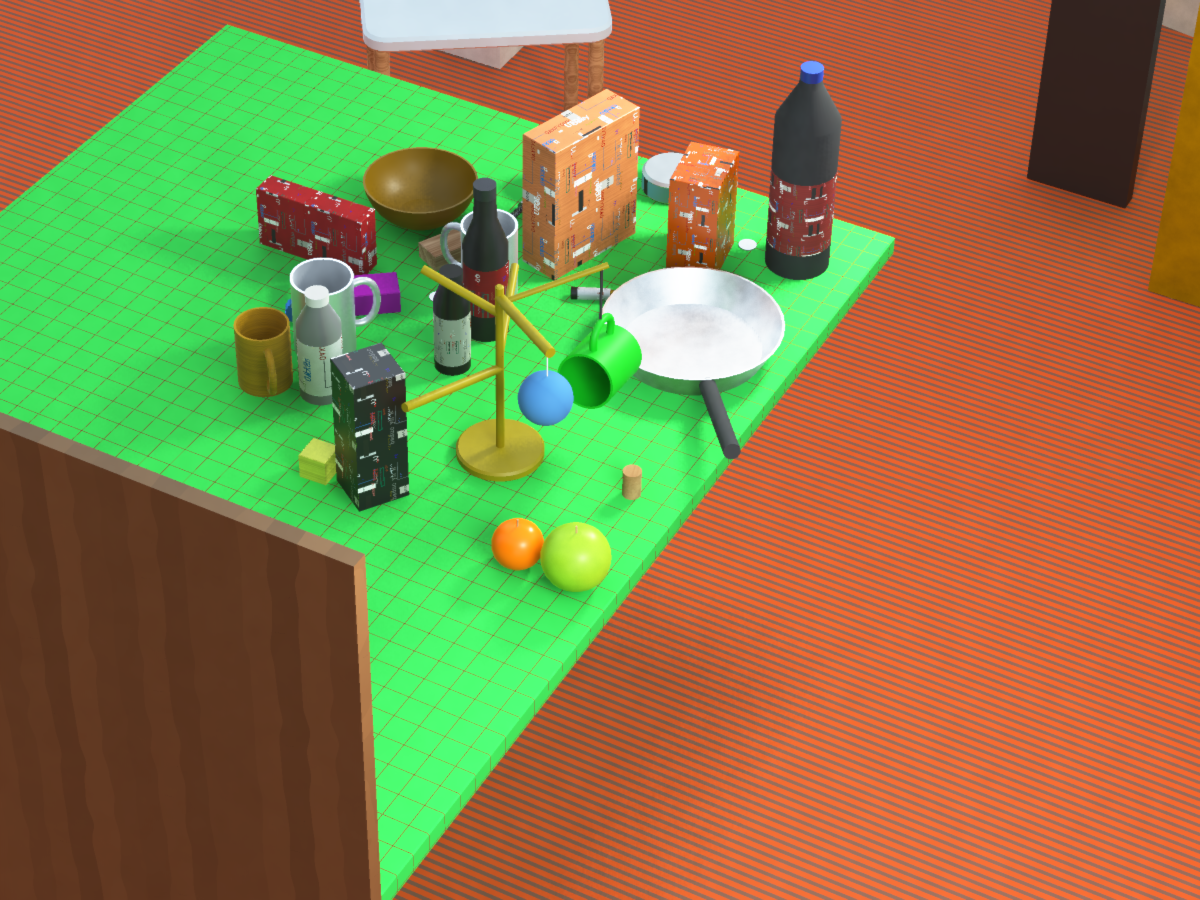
The camera is separated from the cube near x=318, y=461 by 3.49 m.
The estimated depth of the point at x=329, y=53 from the camera is 5.76 m.
The straight-line distance between the cube near x=318, y=461 and the point at x=1070, y=238 is 2.25 m.
In this image, the depth of the box near x=370, y=426 is roughly 3.39 m.
